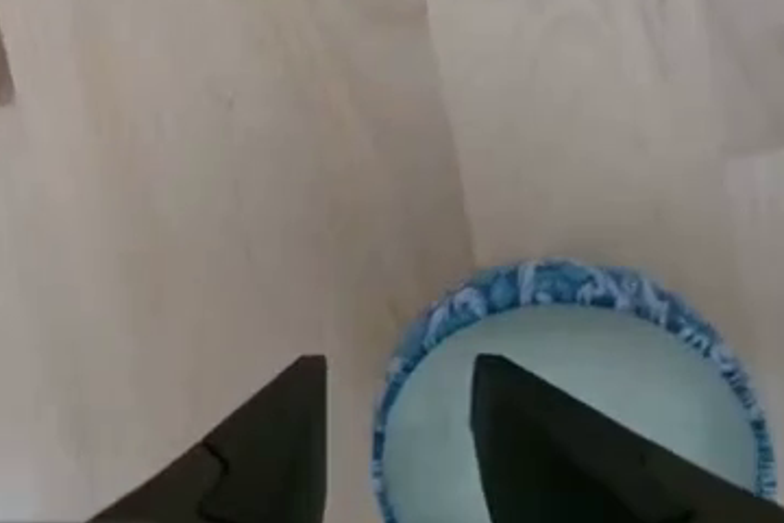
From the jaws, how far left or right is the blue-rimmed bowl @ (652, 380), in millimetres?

Right 41 mm

